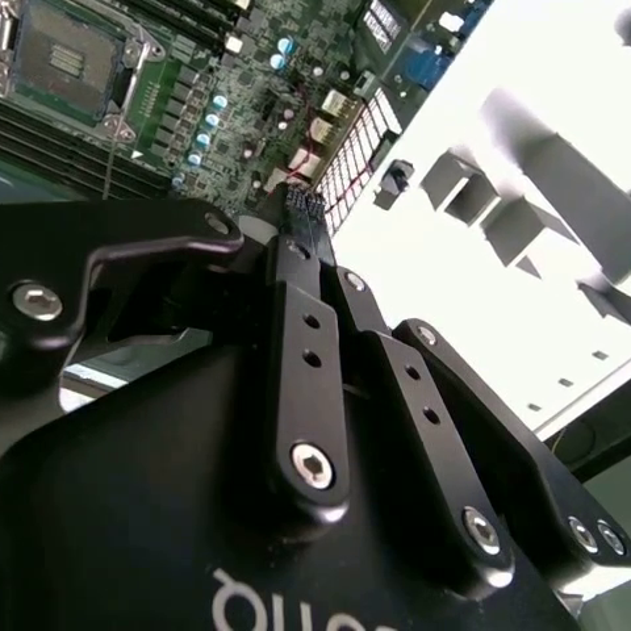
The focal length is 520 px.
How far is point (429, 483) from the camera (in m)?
0.08
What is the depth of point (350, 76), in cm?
30.1
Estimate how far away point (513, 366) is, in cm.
47.2
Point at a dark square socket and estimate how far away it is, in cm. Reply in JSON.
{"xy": [69, 59], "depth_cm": 30.8}
